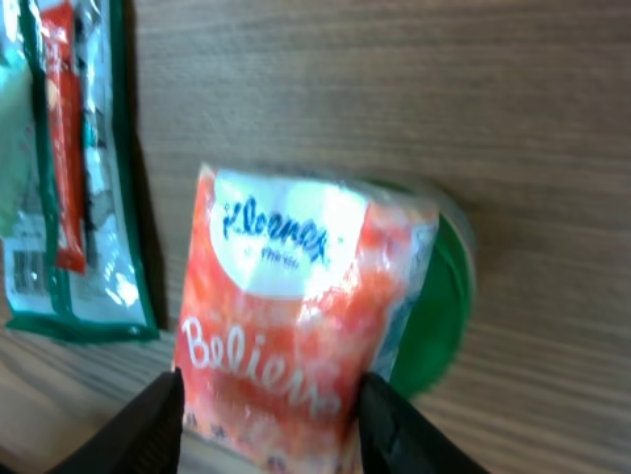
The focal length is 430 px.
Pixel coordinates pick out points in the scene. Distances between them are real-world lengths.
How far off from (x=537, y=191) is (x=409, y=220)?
0.365ft

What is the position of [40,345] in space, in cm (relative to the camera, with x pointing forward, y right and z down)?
(30.5, -21.1, 8.3)

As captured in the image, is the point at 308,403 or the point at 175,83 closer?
the point at 308,403

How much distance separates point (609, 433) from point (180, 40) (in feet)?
0.864

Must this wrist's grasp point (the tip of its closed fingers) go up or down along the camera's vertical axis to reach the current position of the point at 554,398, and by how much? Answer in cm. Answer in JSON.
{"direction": "down", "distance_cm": 3.1}

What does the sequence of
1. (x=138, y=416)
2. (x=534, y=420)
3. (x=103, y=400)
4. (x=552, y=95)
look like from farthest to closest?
(x=103, y=400)
(x=534, y=420)
(x=552, y=95)
(x=138, y=416)

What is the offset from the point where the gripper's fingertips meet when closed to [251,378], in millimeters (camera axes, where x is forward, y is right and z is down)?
(3, -4, -2)

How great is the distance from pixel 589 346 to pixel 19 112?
12.40 inches

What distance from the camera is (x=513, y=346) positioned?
0.610 feet

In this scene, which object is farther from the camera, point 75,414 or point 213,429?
point 75,414

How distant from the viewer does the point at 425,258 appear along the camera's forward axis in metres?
0.091

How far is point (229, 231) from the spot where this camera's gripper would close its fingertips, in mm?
37

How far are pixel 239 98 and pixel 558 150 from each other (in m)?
0.141

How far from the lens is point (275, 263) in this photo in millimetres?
92

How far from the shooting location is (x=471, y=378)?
194 millimetres

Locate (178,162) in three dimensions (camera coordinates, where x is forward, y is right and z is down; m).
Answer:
(0.232, -0.077, -0.042)

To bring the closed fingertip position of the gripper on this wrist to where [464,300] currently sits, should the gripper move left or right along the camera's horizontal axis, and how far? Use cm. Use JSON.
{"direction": "right", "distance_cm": 4.8}

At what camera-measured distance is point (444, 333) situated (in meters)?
0.113

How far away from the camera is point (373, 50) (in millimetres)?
187

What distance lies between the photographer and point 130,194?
0.775 ft

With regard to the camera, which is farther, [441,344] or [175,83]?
[175,83]

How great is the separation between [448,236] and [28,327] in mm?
295

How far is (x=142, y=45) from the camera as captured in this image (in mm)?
229

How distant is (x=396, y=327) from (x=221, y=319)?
4.0cm

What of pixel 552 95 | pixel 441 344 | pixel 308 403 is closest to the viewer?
pixel 308 403

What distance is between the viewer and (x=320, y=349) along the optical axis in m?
0.091

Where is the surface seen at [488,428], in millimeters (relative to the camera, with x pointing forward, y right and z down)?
(195, 75, 84)
